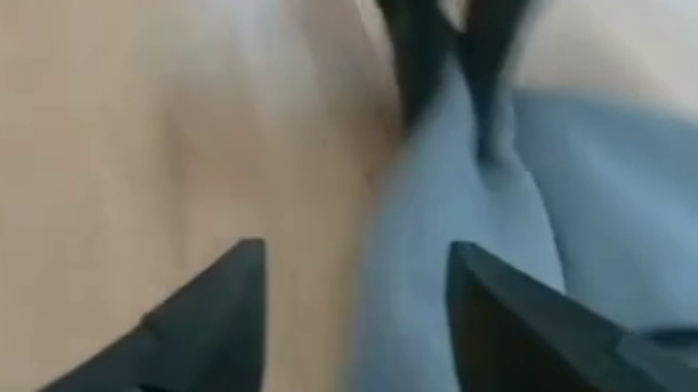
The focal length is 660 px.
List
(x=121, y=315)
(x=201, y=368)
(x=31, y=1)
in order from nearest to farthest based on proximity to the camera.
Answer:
(x=201, y=368), (x=121, y=315), (x=31, y=1)

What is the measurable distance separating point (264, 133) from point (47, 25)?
85 millimetres

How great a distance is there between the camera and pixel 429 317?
143mm

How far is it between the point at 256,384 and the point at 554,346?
0.040 meters

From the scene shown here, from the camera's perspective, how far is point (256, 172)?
6.97 inches

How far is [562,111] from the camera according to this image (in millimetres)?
210

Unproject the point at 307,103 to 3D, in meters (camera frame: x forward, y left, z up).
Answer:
(0.199, 0.013, 0.028)

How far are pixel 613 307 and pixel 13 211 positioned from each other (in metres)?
0.145

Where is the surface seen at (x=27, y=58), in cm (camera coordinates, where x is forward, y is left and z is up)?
(19.4, 9.9, 4.2)

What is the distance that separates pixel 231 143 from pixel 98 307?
0.059m

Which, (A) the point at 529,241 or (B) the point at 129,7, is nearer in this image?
(A) the point at 529,241

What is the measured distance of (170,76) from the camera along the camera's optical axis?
0.649ft

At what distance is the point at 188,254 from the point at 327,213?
0.121ft

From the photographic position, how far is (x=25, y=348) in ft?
0.441

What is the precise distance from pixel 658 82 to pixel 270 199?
14.4 cm

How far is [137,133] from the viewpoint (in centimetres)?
18.0

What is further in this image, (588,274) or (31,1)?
(31,1)

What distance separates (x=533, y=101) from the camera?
8.32 inches

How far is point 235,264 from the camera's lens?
91mm

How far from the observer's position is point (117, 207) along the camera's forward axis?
0.162 m

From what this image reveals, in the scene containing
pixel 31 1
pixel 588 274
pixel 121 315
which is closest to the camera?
pixel 121 315

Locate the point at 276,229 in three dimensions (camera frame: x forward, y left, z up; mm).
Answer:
(165, 18, -8)

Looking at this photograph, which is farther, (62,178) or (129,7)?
(129,7)
